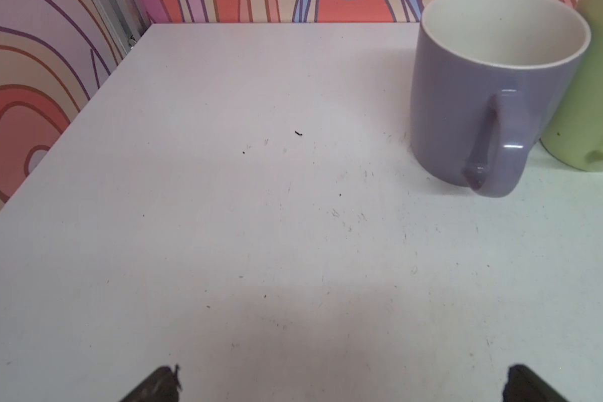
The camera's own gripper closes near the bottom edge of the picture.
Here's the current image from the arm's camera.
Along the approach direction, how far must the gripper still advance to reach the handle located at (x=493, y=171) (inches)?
About 3.4 in, forward only.
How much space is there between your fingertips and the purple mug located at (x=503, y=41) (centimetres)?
I estimate 22.5 cm.
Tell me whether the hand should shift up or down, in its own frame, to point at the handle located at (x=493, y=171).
The gripper should go up.
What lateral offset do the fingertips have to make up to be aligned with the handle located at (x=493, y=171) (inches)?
Close to 2.9 in to the right.
